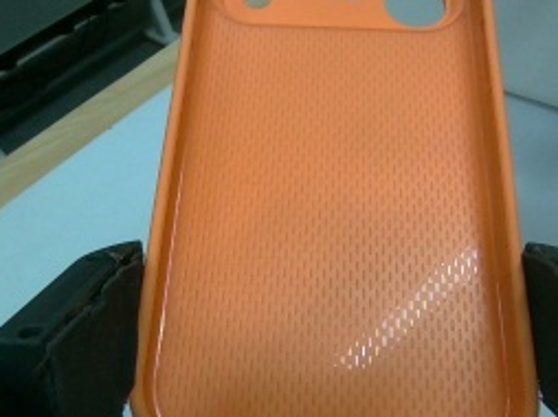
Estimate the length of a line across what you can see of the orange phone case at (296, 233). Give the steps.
Physical size ≈ 7.2 cm
Opposite edges: (152, 233), (517, 233)
Size in pixels = 517 - 152 = 365 px
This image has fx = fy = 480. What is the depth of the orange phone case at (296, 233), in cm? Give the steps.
Distance = focal length · physical size / size in pixels = 480 · 7.2 / 365 = 9.5 cm
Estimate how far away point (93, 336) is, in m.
0.074
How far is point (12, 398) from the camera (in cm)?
6.3
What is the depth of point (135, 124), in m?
0.383
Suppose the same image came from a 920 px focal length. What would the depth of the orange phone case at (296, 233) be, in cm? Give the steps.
Distance = focal length · physical size / size in pixels = 920 · 7.2 / 365 = 18.1 cm
